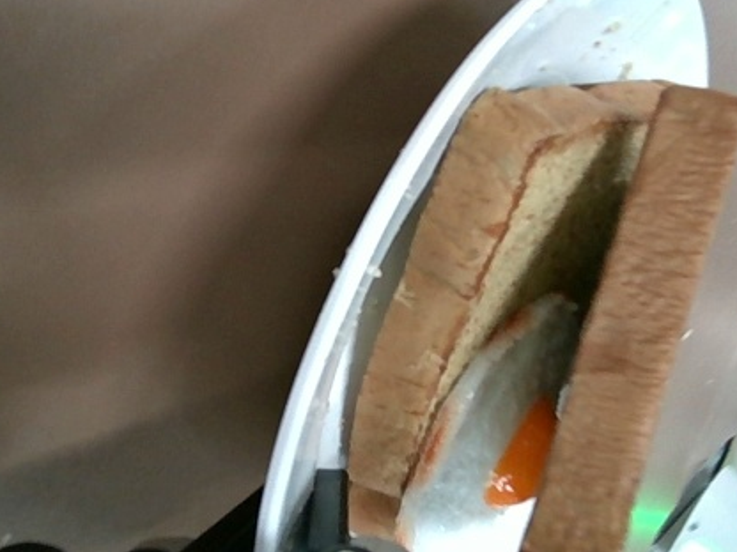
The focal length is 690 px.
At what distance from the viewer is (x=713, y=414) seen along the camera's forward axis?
626mm

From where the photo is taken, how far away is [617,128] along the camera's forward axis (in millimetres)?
156

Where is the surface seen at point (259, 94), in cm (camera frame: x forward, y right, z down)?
(13.5, -2.2, -3.6)

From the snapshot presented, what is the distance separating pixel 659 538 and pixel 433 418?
0.617m

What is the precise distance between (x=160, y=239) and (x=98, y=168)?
0.78 inches

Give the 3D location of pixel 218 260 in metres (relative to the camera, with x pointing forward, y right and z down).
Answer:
(0.144, -0.032, -0.003)

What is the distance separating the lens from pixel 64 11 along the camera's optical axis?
102mm

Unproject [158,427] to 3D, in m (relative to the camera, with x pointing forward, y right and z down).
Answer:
(0.150, -0.046, 0.033)

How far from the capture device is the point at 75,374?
13.0cm

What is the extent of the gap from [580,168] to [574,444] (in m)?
0.061

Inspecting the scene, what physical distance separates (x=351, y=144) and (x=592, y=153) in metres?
0.054

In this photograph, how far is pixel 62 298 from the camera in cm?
12.1

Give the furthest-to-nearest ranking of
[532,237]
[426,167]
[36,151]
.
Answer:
[532,237] → [426,167] → [36,151]

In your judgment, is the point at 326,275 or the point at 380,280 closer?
the point at 380,280

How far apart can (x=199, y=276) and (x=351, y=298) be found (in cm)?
3.9

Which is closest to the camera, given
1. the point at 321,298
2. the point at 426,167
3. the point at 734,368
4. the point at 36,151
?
the point at 36,151

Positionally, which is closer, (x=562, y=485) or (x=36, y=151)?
(x=36, y=151)

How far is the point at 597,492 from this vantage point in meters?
0.152

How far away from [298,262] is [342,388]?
3.2cm

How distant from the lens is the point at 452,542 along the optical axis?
19.3 centimetres

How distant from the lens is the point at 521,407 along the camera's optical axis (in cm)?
17.9

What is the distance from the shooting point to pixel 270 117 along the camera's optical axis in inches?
5.46
